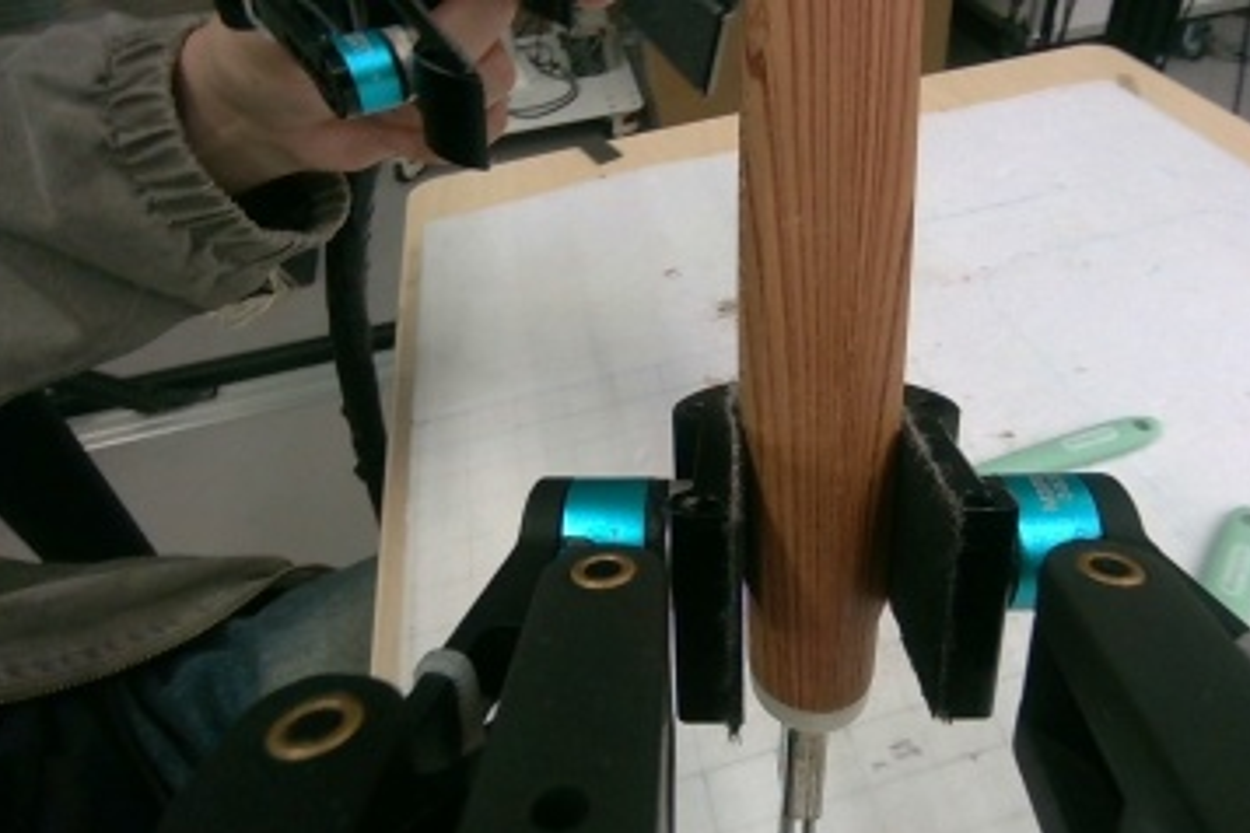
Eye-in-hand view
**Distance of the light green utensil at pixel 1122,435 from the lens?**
approximately 31.5 centimeters

